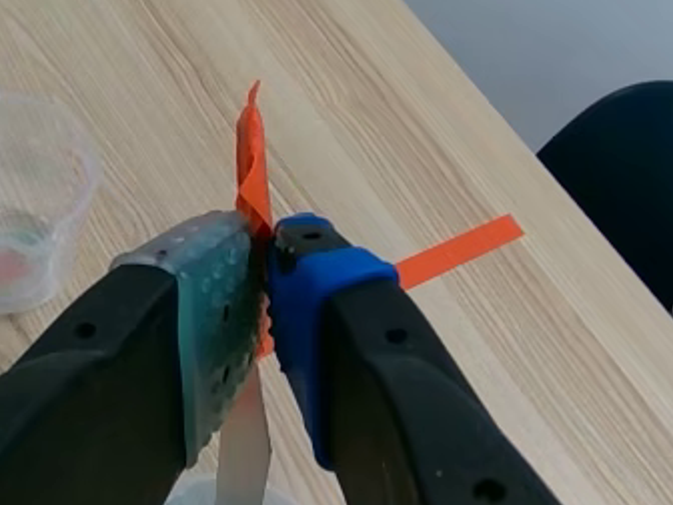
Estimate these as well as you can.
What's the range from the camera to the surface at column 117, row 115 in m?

0.519

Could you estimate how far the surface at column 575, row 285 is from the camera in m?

0.559

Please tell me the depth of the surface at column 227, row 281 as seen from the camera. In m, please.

0.117

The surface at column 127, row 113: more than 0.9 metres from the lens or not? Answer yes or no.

no

